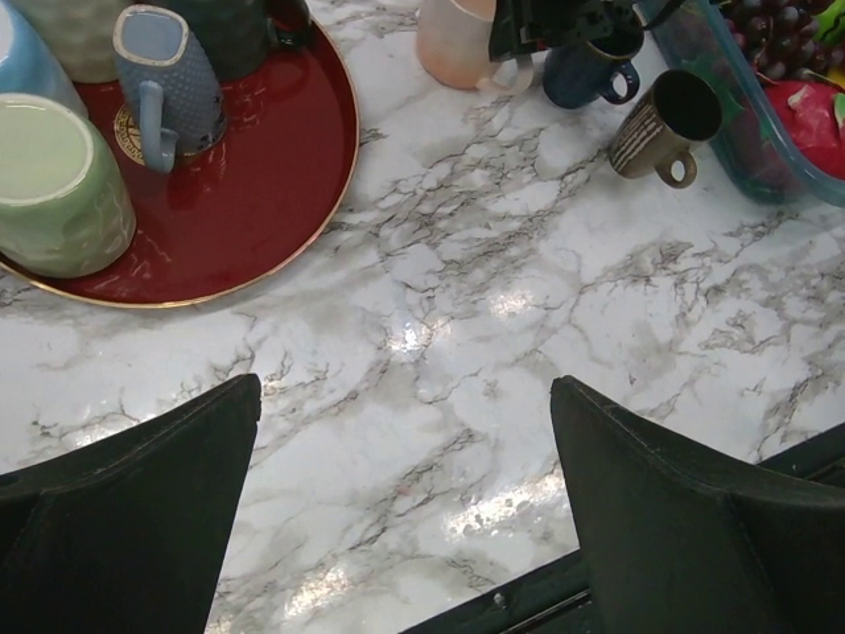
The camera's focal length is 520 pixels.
Q: To put the pink mug near [453, 27] where the red tray near [242, 208] is, should it go right or left in the photo?
A: Left.
Q: Which horizontal direction does the handle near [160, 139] take toward the pink mug near [453, 27] in this image, right or left?
A: Right.
Q: Which lateral direction increases the gripper's distance from the green cup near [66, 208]?
A: Right.
Q: Please indicate whether the blue-grey mug near [165, 73] is to the right or left of the gripper jaws in the image.
A: Left.
Q: In the wrist camera image, which vertical direction is the handle from the pink mug near [453, 27]? Reply with down or up.
A: Down.
